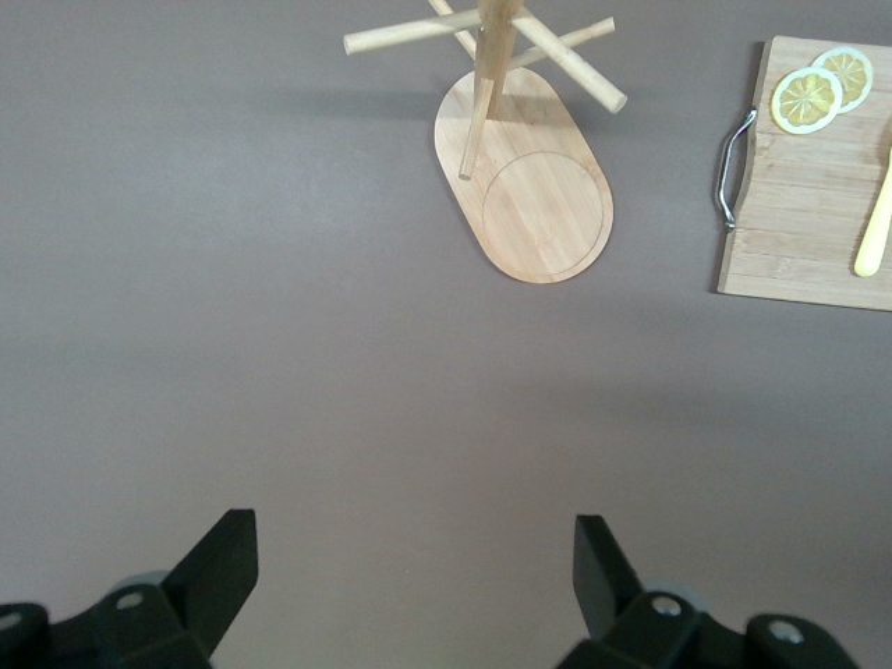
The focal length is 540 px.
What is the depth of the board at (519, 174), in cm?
52.5
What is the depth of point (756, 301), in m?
0.551
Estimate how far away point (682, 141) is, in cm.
52.6
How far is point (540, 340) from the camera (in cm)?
56.4
